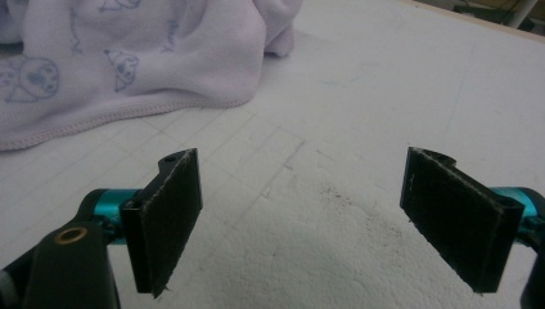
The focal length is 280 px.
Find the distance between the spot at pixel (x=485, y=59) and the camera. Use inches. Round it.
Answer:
10 in.
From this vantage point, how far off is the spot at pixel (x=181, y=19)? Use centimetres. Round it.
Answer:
19 cm.
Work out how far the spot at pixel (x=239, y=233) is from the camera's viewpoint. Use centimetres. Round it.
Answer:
14 cm.
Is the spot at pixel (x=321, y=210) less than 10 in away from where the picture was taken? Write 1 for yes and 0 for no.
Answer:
1
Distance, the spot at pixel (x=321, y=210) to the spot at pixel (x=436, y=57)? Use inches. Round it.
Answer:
8 in.
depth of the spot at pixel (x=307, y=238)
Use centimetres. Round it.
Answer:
14 cm.
